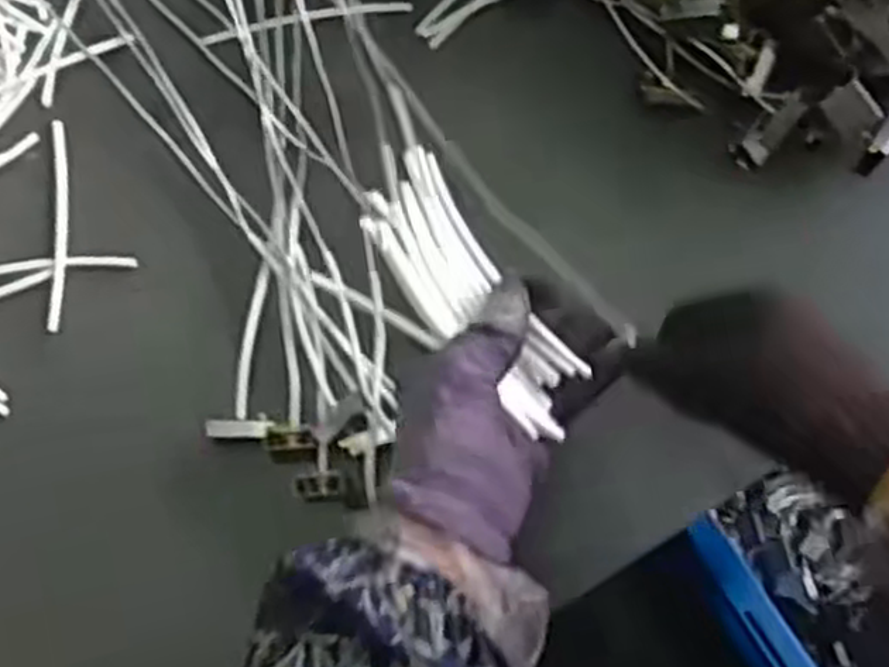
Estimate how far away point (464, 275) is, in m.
0.454
